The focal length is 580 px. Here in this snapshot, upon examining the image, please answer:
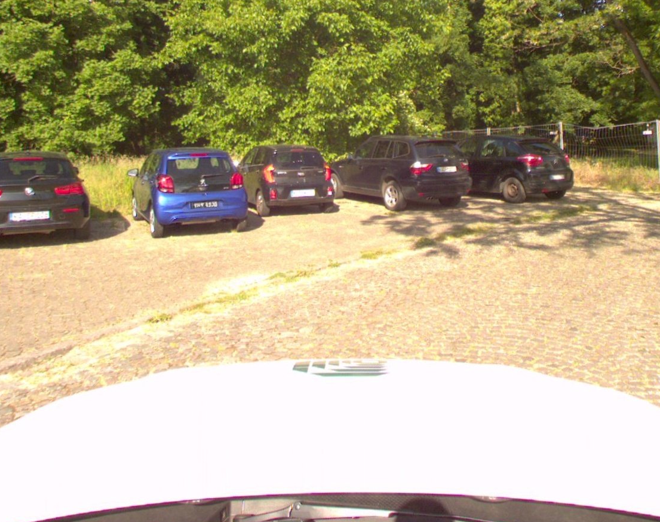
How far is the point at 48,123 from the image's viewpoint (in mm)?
20819

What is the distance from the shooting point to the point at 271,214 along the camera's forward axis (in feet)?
40.2

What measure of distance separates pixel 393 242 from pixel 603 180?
481 inches

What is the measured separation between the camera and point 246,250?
8.52 metres

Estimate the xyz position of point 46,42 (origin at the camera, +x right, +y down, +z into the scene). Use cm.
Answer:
(-976, -732, 1889)

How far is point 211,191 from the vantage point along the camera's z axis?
965 centimetres

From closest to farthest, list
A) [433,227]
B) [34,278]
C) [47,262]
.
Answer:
[34,278] < [47,262] < [433,227]

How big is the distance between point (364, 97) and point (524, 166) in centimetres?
764

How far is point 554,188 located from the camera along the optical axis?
13.9m

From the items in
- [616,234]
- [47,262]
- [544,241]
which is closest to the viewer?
[47,262]

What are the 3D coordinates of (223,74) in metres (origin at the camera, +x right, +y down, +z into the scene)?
(-3.83, -6.57, 19.98)

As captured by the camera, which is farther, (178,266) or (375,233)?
(375,233)

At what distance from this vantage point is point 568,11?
36395 millimetres

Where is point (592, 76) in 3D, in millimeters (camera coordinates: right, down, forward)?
(16238, -11134, 34240)

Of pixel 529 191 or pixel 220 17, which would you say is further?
pixel 220 17

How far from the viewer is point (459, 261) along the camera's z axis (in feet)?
24.9

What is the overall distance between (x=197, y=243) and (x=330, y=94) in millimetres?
10780

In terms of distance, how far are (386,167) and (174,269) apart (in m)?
6.85

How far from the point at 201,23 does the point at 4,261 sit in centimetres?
1390

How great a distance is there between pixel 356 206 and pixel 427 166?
2.01 m

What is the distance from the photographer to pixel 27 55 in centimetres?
1887

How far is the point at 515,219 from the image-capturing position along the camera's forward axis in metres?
11.3

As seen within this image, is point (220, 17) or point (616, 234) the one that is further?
point (220, 17)
